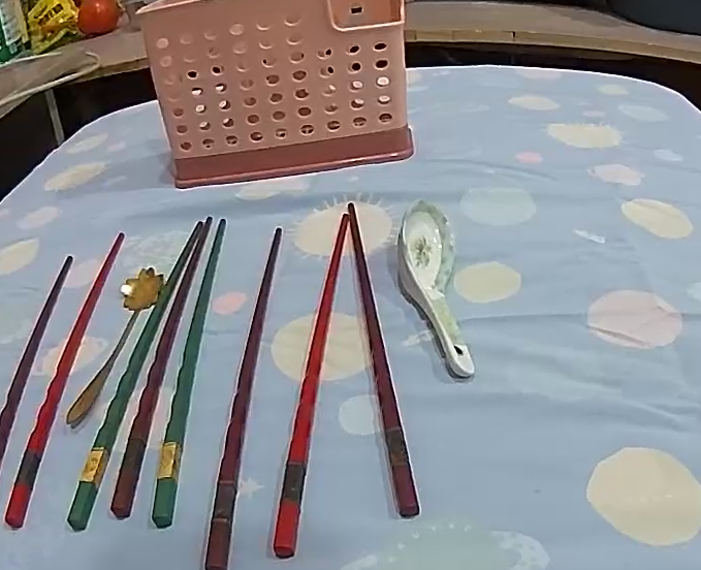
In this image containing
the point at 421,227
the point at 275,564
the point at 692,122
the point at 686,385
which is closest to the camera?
the point at 275,564

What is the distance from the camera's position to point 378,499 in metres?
0.231

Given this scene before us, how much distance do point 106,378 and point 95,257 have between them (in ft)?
0.453

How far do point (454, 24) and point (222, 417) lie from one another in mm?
646

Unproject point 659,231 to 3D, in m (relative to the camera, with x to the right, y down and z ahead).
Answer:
(0.188, -0.039, 0.364)

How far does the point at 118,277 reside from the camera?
15.50 inches

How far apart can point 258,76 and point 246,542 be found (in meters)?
0.329

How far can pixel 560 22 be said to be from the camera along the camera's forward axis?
784mm

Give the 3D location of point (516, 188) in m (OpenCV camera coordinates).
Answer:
(0.109, -0.067, 0.417)

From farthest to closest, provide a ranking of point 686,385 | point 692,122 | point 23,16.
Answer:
1. point 23,16
2. point 692,122
3. point 686,385

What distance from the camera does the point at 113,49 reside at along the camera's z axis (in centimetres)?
88.3

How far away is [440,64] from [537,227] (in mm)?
469

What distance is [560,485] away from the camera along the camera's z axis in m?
0.224

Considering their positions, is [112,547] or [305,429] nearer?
[112,547]

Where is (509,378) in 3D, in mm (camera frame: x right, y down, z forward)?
(70, 40, 274)

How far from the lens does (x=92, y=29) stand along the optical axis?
3.310ft

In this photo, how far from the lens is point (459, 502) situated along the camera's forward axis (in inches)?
8.84

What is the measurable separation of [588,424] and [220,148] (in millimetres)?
342

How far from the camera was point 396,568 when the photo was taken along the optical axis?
20.5 cm

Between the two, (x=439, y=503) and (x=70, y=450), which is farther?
(x=70, y=450)

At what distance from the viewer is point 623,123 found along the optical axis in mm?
523

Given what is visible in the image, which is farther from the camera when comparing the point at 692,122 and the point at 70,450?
the point at 692,122

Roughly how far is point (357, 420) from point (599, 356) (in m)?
0.115
